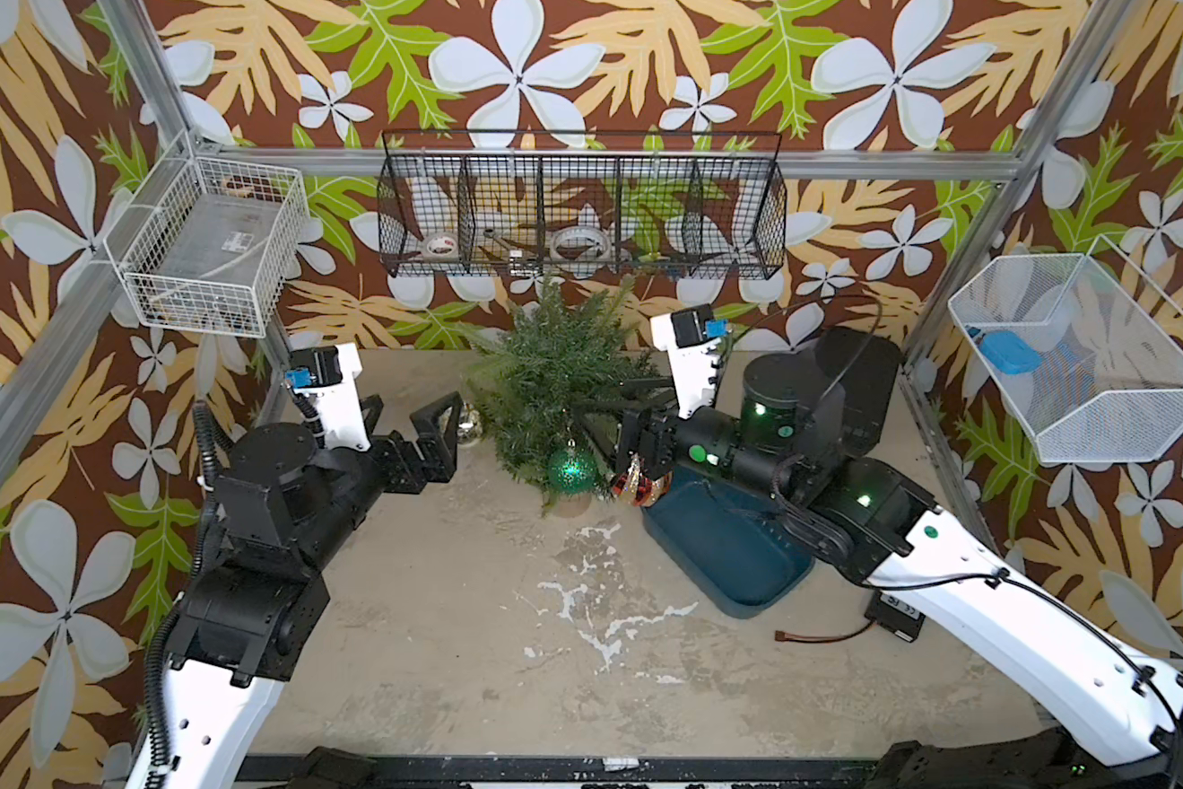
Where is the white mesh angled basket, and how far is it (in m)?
(1121, 372), 0.795 m
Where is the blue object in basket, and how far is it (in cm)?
(1008, 351), 87.7 cm
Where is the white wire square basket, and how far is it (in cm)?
(213, 244), 87.5 cm
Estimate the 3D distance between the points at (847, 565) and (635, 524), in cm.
52.2
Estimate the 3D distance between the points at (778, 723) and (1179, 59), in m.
0.892
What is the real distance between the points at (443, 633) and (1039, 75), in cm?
110.1
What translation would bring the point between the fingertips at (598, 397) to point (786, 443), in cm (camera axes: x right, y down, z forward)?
13.2, 4.1, -15.3
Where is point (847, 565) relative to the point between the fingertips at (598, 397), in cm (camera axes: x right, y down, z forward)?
17.9, 13.2, -15.0
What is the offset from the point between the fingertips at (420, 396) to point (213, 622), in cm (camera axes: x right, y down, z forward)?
-9.5, 16.1, -20.1
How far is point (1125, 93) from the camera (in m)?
0.804
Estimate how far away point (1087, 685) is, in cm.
41.2
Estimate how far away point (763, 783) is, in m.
0.788
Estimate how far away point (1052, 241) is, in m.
0.915
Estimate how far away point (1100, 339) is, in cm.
83.0
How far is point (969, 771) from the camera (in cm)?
56.8
